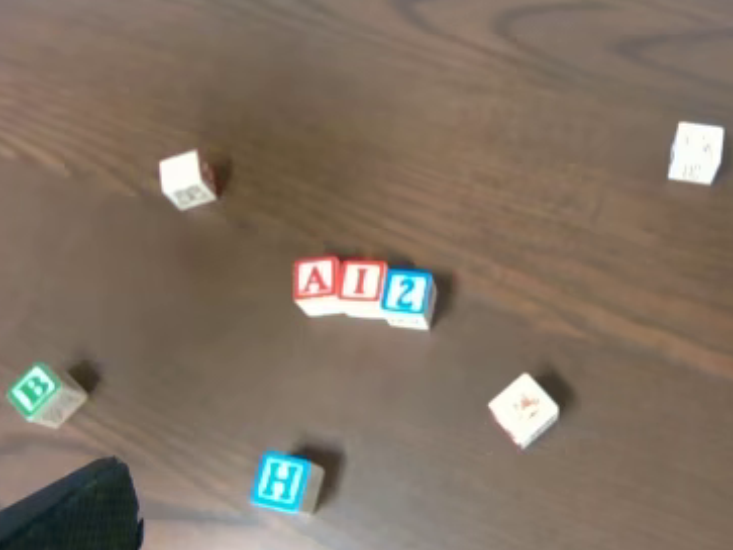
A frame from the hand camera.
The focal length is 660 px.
Planning a pinch grasp on the block at column 526, row 411: how wide is it?
Options: 3.3cm | 1.9cm | 1.1cm
3.3cm
Tell me if the plain pale cube at column 697, row 146 would slide into a 2cm opening without touching the sides.
Options: No | Yes
No
